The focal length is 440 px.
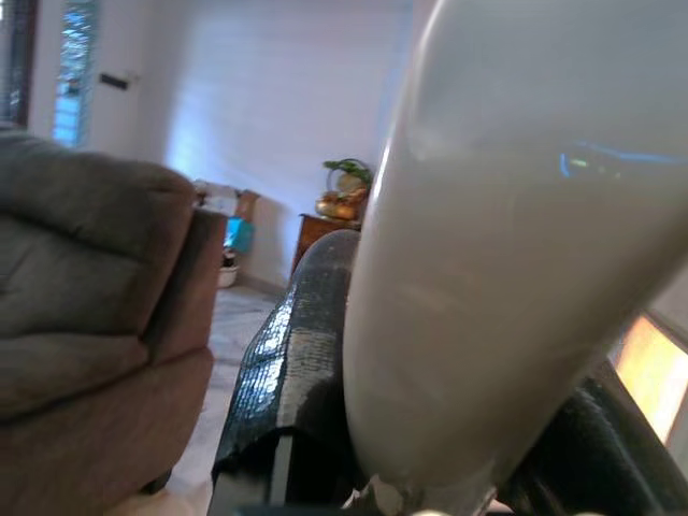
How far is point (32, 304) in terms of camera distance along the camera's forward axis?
3.110ft

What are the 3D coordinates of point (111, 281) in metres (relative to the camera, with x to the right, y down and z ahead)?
(-0.505, 0.059, 0.931)

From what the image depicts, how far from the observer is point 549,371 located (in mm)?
71

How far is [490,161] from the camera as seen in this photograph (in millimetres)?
60

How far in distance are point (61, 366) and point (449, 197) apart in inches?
38.72

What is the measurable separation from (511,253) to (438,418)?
3.1 cm

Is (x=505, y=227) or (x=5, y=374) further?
(x=5, y=374)

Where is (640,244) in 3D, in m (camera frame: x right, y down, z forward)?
(0.041, -0.001, 0.060)

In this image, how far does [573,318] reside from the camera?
0.066m

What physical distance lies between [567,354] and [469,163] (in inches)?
1.37

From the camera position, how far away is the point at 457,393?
7.2 centimetres

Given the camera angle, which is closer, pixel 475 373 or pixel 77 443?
pixel 475 373

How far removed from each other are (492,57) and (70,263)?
1.100m

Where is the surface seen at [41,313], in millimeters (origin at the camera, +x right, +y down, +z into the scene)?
(-658, 129, 935)

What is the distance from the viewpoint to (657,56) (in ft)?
0.178

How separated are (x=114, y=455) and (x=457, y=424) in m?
1.102

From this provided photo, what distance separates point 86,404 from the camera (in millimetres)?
865

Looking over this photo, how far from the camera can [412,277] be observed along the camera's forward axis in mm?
70

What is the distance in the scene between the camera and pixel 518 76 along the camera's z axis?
0.055 meters

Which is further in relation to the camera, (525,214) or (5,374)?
(5,374)
